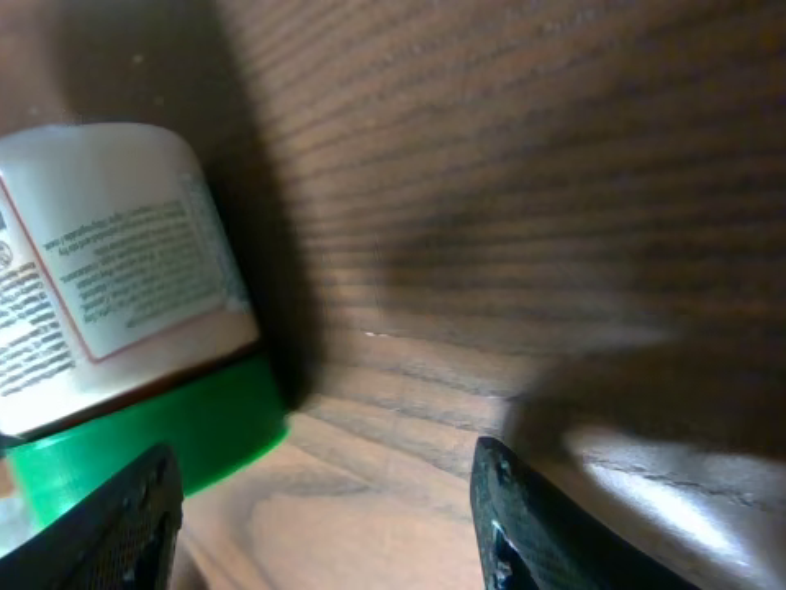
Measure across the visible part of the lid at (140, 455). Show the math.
Actual size ≈ 5.9 cm
Endpoints: (27, 499), (281, 402)
Size in the image = √((281 − 27)² + (499 − 402)²) = 272 px
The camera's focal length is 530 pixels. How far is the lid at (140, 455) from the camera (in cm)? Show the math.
Distance = focal length × actual size / size in the image = 530 × 5.9 / 272 = 11.5 cm
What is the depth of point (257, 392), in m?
0.12
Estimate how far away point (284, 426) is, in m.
0.14
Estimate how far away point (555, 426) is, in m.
0.09
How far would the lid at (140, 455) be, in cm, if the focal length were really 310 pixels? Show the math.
Distance = focal length × actual size / size in the image = 310 × 5.9 / 272 = 6.7 cm
